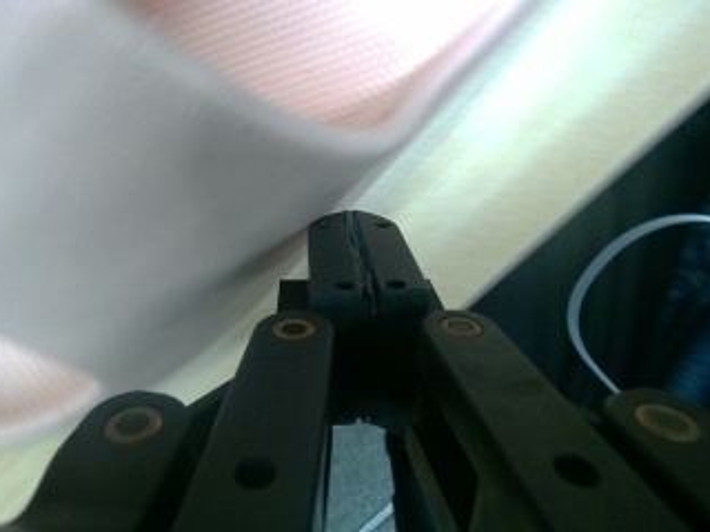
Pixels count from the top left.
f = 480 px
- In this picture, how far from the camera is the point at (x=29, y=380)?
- Around 14.5cm.
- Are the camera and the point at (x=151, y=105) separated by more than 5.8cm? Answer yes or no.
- Yes.
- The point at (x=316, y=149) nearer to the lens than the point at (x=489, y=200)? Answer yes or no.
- Yes.
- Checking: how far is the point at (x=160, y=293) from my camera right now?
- Around 14.3cm.
